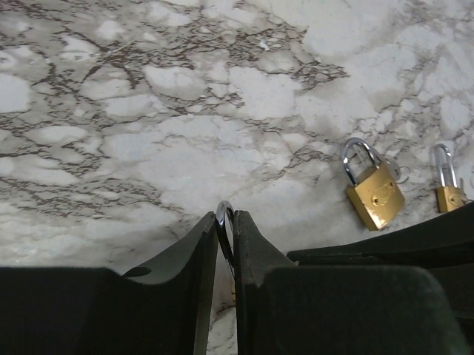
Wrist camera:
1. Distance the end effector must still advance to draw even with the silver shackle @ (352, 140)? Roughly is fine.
0.09 metres.
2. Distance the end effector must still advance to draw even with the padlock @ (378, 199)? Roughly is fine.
0.05 metres.
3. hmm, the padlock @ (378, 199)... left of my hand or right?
Right.
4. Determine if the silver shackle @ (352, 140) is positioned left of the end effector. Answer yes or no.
No.
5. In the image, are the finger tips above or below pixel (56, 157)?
Below.
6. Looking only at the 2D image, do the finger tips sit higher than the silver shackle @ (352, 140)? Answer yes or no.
No.
